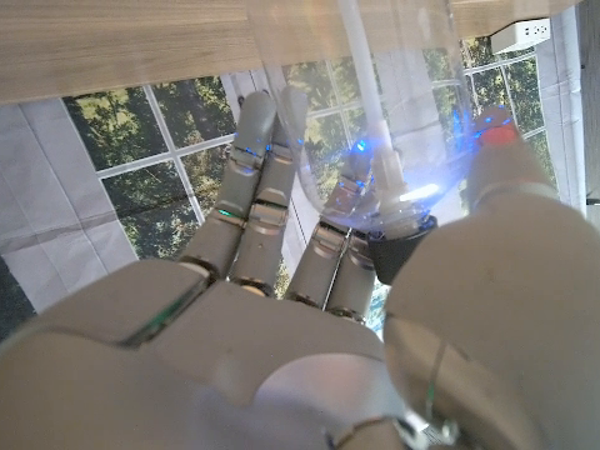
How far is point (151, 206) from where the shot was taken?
53.2 centimetres

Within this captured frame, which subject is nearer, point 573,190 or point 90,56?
point 90,56

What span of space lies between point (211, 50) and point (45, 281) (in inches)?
16.72

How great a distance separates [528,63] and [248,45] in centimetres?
76.6

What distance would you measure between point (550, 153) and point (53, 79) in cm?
111.5

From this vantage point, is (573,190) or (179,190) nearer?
(179,190)

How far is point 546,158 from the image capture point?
746 mm

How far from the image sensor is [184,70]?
489 millimetres

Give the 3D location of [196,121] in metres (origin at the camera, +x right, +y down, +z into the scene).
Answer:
(-0.179, -0.169, 0.538)

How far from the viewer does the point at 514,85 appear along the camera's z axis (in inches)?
27.69

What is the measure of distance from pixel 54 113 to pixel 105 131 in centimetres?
6.4

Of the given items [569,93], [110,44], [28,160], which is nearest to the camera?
[110,44]

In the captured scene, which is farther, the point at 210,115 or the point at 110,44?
the point at 210,115

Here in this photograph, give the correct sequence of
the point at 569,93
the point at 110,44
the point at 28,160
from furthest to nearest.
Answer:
the point at 569,93
the point at 28,160
the point at 110,44

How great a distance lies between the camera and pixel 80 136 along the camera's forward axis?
500 millimetres

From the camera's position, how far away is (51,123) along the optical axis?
490mm

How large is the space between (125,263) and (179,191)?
14.3 centimetres

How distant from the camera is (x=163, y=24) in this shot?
35.7cm

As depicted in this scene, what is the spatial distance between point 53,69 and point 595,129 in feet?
6.599

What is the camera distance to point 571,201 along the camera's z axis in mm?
769

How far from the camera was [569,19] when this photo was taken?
66.0 centimetres

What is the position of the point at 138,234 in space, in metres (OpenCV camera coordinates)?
(-0.274, 0.016, 0.530)

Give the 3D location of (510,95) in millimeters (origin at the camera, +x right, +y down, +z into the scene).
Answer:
(579, -329, 704)
